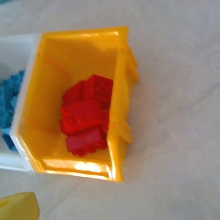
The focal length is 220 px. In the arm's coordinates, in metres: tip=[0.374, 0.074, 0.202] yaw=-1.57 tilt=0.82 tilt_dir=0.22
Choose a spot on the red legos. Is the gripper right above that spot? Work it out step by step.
Red legos: pixel (87, 119)
Going straight down, the gripper lands at: (170, 199)
Offset right in the image ≈ -0.093 m
Offset up in the image ≈ 0.094 m
Image right, in the arm's axes = (cos(yaw), sin(yaw)) = (cos(-1.57), sin(-1.57)) = (0.001, -1.000)
Image up, in the arm's axes = (-sin(yaw), cos(yaw)) = (1.000, 0.001)
Move = offset right * image right + offset up * image up = -0.093 * (0.001, -1.000) + 0.094 * (1.000, 0.001) = (0.094, 0.093) m
New position = tip + move = (0.374, 0.074) + (0.094, 0.093) = (0.468, 0.167) m
Distance to move = sqrt(0.094^2 + 0.093^2) = 0.132 m
Lined up (within 0.02 m)? 0.132 >= 0.02, so no
